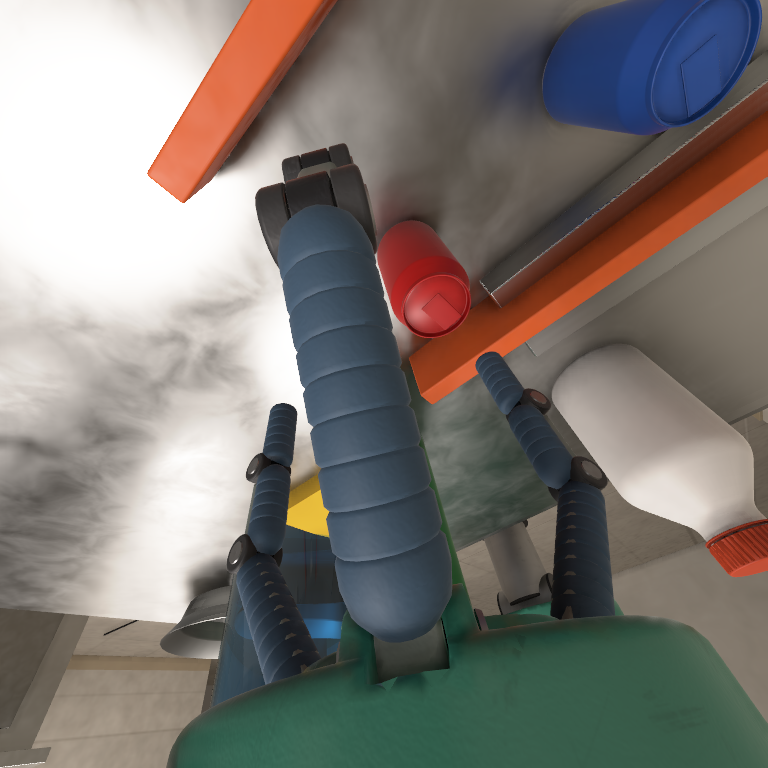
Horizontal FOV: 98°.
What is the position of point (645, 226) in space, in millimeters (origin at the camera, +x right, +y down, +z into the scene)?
(187, -113, 238)

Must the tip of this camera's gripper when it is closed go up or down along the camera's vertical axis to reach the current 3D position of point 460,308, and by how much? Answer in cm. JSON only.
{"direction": "up", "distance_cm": 2.3}

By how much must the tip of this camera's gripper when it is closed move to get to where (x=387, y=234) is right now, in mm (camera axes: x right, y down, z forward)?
(9, -87, 75)

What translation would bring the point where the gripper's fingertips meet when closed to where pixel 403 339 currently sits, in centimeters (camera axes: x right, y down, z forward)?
(2.6, -2.0, 16.2)

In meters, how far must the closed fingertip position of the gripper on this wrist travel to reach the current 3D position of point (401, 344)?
0.169

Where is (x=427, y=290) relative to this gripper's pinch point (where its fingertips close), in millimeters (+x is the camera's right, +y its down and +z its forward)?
(33, -31, 23)

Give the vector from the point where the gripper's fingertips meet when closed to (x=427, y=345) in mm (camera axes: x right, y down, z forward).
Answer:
(51, -15, 165)

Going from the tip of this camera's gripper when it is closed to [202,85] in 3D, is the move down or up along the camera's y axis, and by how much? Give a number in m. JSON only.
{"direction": "up", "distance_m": 0.113}

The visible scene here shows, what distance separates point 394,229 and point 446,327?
9.0cm

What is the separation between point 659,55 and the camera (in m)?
0.139

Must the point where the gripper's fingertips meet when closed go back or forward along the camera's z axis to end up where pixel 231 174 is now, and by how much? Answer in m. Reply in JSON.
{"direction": "forward", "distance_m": 0.052}

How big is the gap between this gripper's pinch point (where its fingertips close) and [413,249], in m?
0.074

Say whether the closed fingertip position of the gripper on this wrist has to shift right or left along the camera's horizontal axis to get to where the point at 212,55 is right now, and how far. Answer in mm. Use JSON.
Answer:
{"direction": "left", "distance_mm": 91}

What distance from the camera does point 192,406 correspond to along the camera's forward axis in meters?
0.356

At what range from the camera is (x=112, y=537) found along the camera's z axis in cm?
50.4

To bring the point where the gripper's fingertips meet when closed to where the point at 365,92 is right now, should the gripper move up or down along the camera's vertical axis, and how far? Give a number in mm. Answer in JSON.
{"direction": "up", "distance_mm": 158}

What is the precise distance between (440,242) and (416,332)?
0.214 feet

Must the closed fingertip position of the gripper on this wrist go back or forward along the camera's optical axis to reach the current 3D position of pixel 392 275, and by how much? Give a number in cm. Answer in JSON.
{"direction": "forward", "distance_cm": 3.8}

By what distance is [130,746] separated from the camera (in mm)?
3339

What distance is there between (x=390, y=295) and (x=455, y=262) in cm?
4.4
